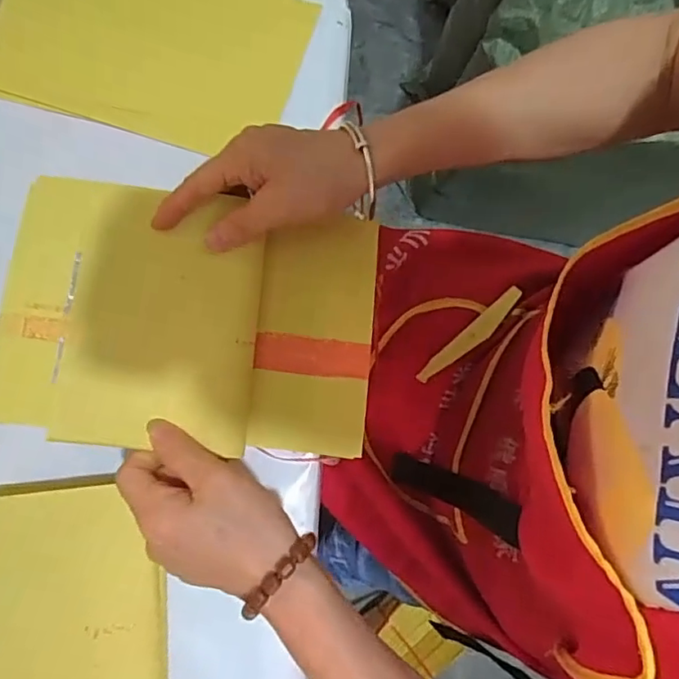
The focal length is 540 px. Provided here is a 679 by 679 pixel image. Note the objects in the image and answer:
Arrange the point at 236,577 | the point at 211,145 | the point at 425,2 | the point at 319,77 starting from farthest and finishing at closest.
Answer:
1. the point at 425,2
2. the point at 211,145
3. the point at 319,77
4. the point at 236,577

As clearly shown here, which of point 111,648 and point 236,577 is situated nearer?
point 236,577

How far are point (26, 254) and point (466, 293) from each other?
350mm

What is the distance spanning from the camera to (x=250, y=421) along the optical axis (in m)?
0.323

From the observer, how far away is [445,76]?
4.085 ft

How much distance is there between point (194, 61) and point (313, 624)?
469mm

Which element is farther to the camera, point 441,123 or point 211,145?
point 211,145

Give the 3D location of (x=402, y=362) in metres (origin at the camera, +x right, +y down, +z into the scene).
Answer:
(0.056, 0.020, 0.504)

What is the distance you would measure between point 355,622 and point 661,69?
330mm

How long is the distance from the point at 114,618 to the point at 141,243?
9.11 inches

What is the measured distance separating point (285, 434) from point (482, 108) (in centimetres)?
22.2

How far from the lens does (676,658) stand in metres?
0.179

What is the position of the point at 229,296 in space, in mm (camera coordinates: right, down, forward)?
(-67, -26, 324)

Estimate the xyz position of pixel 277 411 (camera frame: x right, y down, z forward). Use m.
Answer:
(-0.038, 0.042, 0.327)

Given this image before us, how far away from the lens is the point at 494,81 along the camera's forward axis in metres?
0.319

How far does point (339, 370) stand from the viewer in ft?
1.126

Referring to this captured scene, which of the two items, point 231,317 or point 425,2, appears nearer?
point 231,317

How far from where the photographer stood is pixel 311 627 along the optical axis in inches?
10.39

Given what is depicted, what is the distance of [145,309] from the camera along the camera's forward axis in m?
0.322

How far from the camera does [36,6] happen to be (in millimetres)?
452

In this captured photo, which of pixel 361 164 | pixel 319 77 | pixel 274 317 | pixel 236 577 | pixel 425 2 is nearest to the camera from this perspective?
pixel 236 577

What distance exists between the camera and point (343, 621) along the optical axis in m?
0.266

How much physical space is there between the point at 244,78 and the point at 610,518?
1.523 ft
